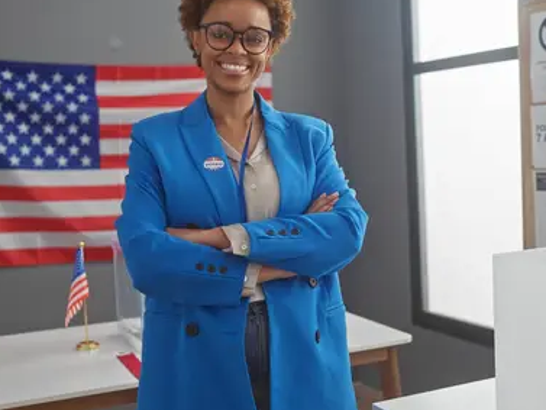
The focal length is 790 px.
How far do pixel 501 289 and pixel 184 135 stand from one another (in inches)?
29.3

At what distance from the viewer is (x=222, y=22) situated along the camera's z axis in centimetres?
172

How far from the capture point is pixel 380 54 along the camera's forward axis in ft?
13.1

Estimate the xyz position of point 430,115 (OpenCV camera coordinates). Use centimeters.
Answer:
(76, -44, 379)

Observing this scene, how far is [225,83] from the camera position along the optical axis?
68.5 inches

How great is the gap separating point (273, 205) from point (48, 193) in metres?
2.16

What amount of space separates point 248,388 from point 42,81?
94.1 inches

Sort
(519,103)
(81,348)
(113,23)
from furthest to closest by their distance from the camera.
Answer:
(113,23)
(519,103)
(81,348)

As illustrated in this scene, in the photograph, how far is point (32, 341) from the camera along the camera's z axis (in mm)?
2763

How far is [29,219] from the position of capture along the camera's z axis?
11.8 ft

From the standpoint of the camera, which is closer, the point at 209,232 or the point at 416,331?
the point at 209,232

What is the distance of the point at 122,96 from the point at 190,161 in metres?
2.19

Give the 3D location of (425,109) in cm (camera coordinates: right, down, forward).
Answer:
(74, -47, 382)

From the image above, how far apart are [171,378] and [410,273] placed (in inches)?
94.0

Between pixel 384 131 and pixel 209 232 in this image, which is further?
pixel 384 131

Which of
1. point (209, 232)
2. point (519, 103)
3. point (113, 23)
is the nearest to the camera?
point (209, 232)

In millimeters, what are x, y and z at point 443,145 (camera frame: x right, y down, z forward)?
(816, -284, 3744)

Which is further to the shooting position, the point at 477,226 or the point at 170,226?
the point at 477,226

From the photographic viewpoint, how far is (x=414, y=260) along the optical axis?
152 inches

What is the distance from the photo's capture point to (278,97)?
164 inches

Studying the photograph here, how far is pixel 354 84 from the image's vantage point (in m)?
4.22

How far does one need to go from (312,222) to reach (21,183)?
223cm

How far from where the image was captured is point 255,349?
167 centimetres
